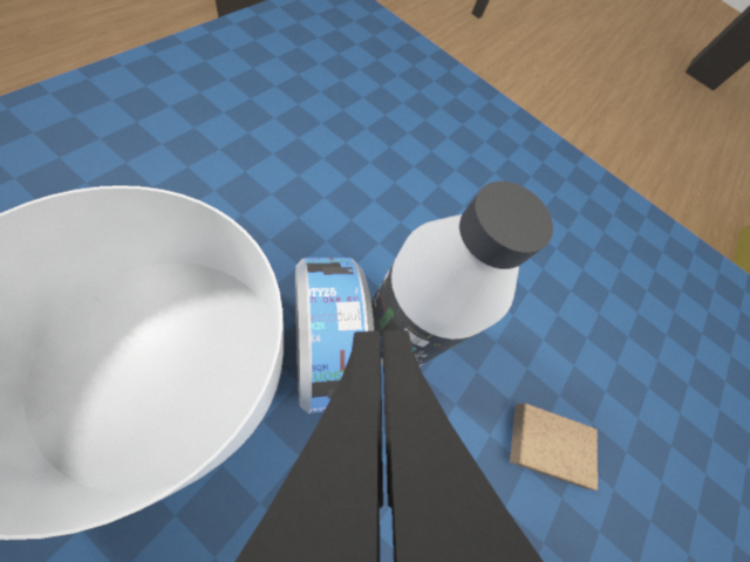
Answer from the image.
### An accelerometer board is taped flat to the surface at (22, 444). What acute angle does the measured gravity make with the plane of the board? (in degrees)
approximately 4 deg

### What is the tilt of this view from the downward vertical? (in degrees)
approximately 27 deg

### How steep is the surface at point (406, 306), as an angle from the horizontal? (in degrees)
approximately 90 deg

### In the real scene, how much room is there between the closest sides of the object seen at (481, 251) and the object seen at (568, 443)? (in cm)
approximately 7.1 cm

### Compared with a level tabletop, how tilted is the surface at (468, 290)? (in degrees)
approximately 62 deg

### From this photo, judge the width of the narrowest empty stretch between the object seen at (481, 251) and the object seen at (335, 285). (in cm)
approximately 1.0 cm

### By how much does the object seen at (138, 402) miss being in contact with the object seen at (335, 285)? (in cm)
approximately 0.8 cm

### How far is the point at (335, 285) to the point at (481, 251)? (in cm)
approximately 7.3 cm

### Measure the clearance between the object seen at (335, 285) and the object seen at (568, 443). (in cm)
approximately 11.5 cm

